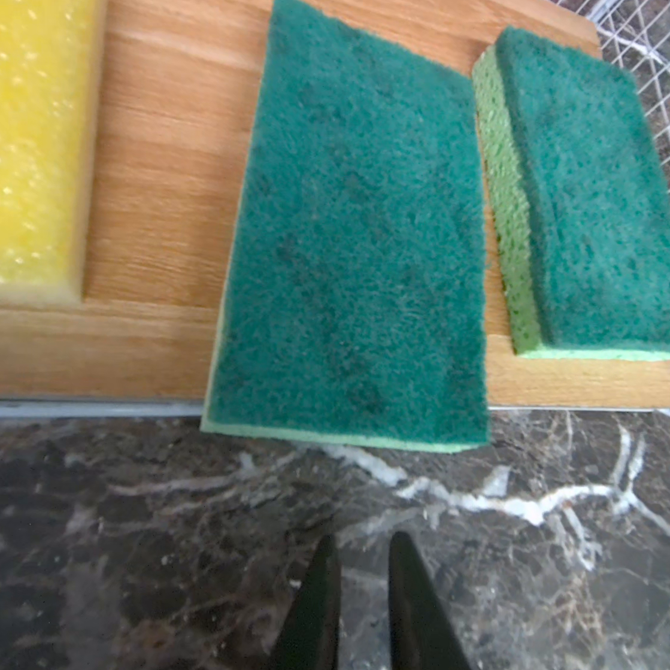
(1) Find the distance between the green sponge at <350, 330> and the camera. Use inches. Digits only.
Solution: 3.8
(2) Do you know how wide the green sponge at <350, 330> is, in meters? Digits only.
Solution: 0.069
